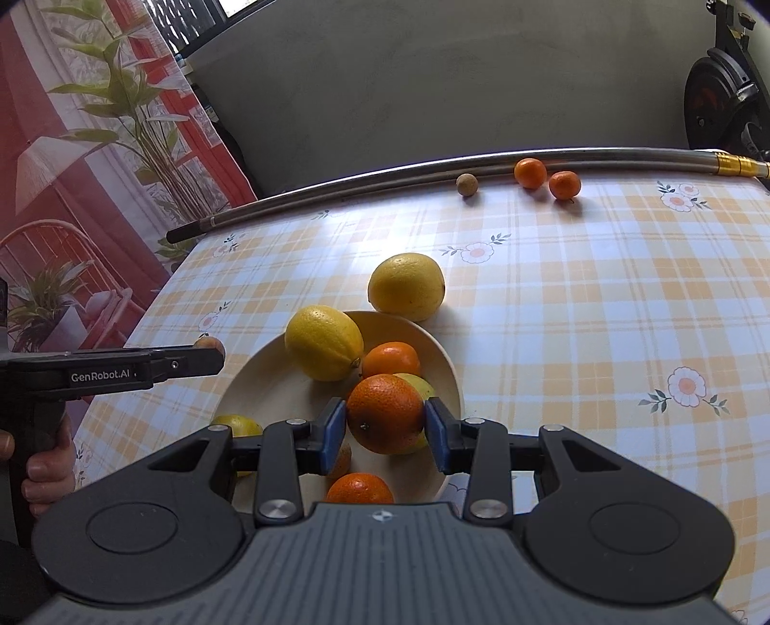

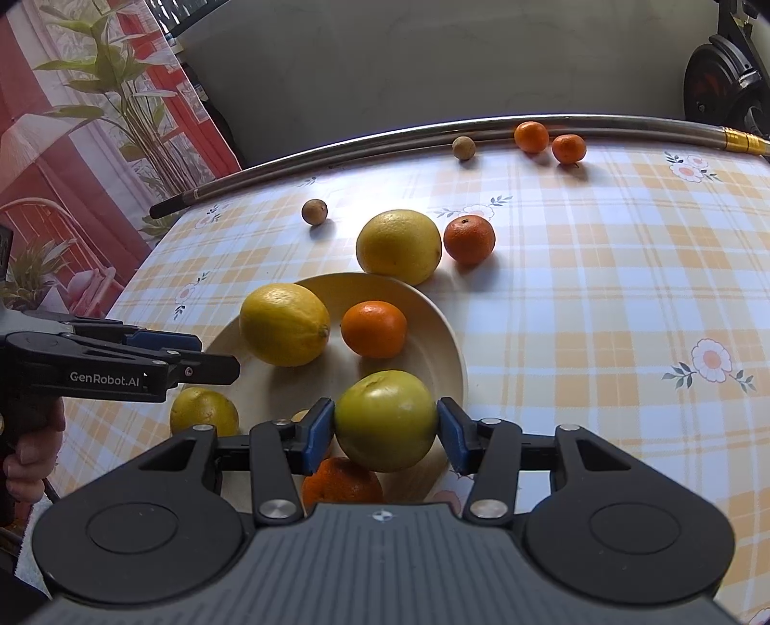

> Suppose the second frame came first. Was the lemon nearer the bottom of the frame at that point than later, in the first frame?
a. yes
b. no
b. no
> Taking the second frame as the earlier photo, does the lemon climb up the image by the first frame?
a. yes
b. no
b. no
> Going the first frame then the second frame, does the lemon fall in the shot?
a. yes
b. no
b. no
